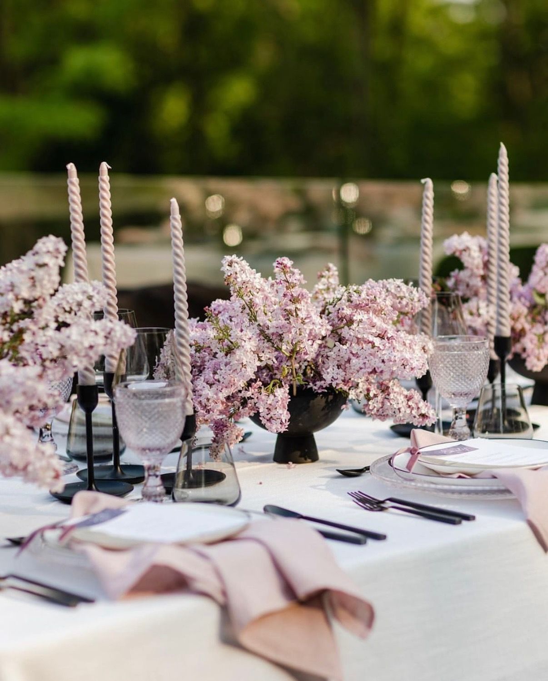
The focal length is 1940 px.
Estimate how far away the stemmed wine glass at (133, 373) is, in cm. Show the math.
Edges: (126, 309), (83, 479)
Actual span ≈ 23.5 cm
Span in the image = √((126 − 83)² + (479 − 309)²) = 175 px
Distance from the camera = focal length × actual span ÷ span in the image = 1940 × 23.5 ÷ 175 = 260.5 cm
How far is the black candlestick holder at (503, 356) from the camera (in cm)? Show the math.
Edges: (502, 335), (502, 383)
Actual span ≈ 7.4 cm
Span in the image = 383 − 335 = 48 px
Distance from the camera = focal length × actual span ÷ span in the image = 1940 × 7.4 ÷ 48 = 299.1 cm
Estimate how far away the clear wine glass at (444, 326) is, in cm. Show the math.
Edges: (458, 295), (433, 430)
Actual span ≈ 21.3 cm
Span in the image = √((458 − 433)² + (430 − 295)²) = 137 px
Distance from the camera = focal length × actual span ÷ span in the image = 1940 × 21.3 ÷ 137 = 301.6 cm
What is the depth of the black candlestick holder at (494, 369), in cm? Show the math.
Edges: (495, 359), (491, 383)
Actual span ≈ 3.9 cm
Span in the image = √((495 − 491)² + (383 − 359)²) = 24 px
Distance from the camera = focal length × actual span ÷ span in the image = 1940 × 3.9 ÷ 24 = 315.2 cm
